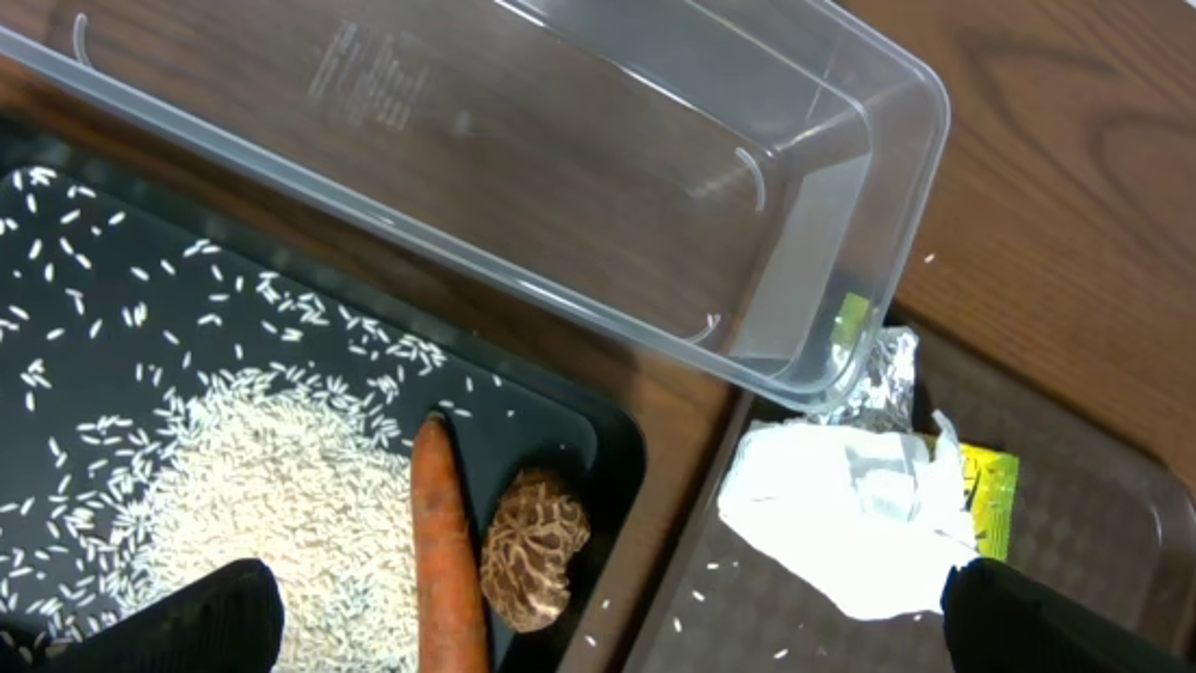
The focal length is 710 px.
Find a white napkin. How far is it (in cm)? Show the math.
Position in the image: (841, 498)
Edges: (731, 527), (969, 512)
Apparent size = √((969 - 731)² + (527 - 512)²) = 238 px
True size ≈ 10.8 cm
Distance = focal length · true size / apparent size = 710 · 10.8 / 238 = 32.2 cm
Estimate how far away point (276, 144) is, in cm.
27.8
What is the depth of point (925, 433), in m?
0.356
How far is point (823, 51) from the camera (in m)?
0.256
